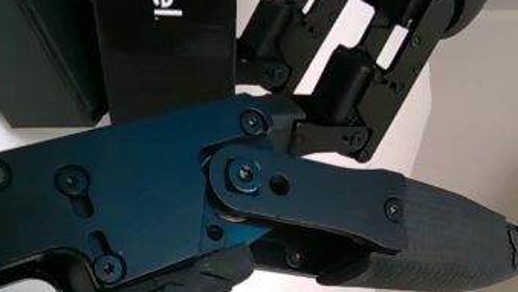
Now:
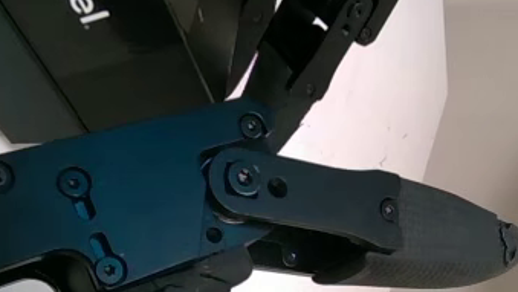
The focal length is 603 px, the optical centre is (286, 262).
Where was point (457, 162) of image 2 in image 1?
[441, 173]
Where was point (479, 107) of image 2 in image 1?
[463, 120]
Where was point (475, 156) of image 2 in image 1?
[459, 167]
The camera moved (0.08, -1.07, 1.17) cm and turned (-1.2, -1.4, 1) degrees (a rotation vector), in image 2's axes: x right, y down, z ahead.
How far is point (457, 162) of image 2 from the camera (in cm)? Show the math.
Match in image 1: (441, 173)
Lens distortion: small
Without the rotation = (441, 173) rotated by (1.2, 1.4, -1) degrees = (456, 157)
Disparity in y = 157 − 162 = -5 px, too small to triangulate
Estimated depth ≈ 99.6 cm
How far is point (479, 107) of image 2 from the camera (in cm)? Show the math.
Match in image 1: (463, 120)
Lens distortion: small
Without the rotation = (463, 120) rotated by (1.2, 1.4, -1) degrees = (477, 102)
Disparity in y = 102 − 107 = -5 px, too small to triangulate
Estimated depth ≈ 104.9 cm
